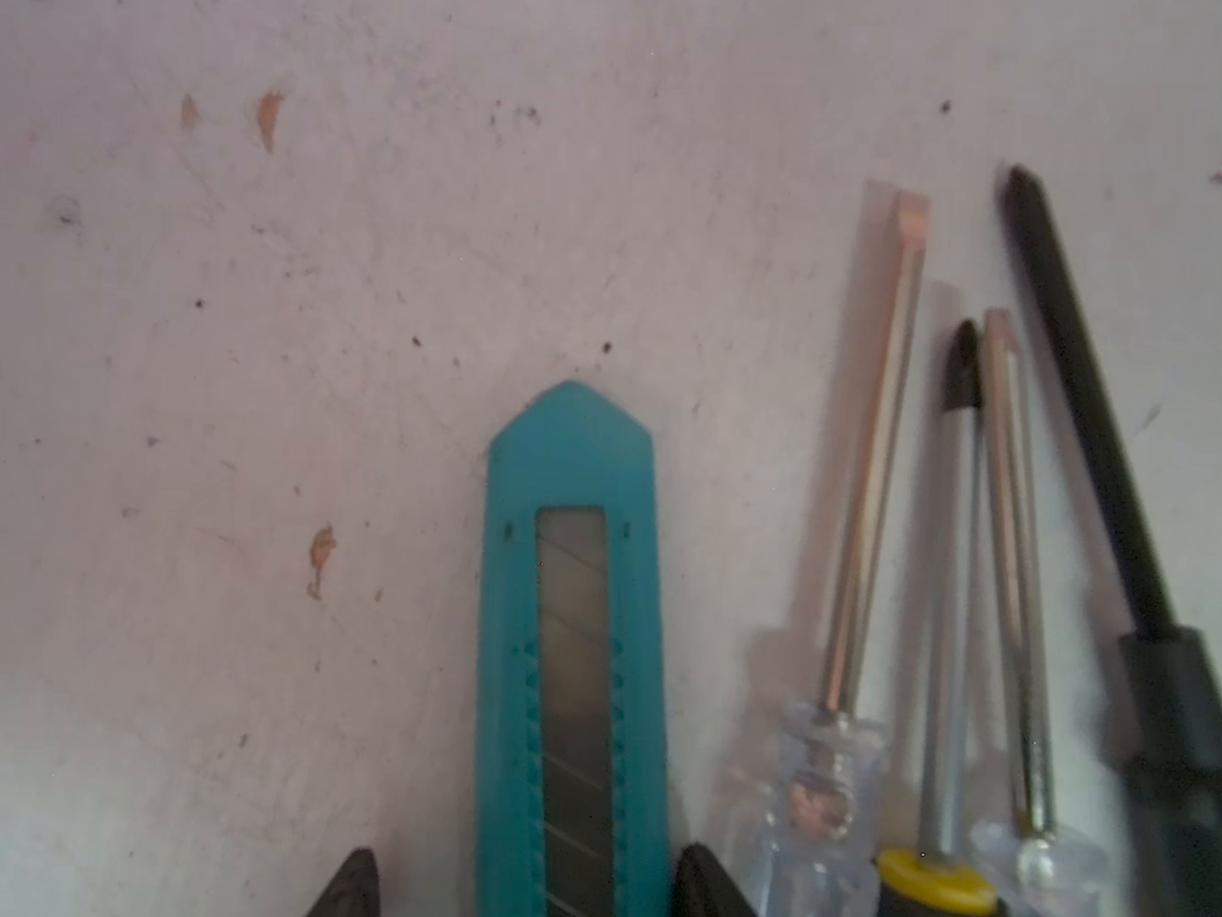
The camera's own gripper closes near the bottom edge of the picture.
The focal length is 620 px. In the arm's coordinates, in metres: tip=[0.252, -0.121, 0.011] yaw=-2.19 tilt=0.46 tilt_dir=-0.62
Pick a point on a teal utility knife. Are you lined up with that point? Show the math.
Teal utility knife: pixel (572, 619)
Where the gripper would land: (514, 896)
Gap right in the image ≈ 0.009 m
Gap up in the image ≈ 0.041 m
Image right, in the arm's axes = (cos(yaw), sin(yaw)) = (cos(-2.19), sin(-2.19)) = (-0.580, -0.814)
Image up, in the arm's axes = (-sin(yaw), cos(yaw)) = (0.814, -0.580)
Move = gap right × image right + gap up × image up = 0.009 × (-0.580, -0.814) + 0.041 × (0.814, -0.580) = (0.028, -0.031) m
Goal = tip + move = (0.252, -0.121) + (0.028, -0.031) = (0.280, -0.152) m
Length of the move = √(0.028² + (-0.031)²) = 0.042 m
Lined up (within 0.02 m)? 0.042 ≥ 0.02, so no
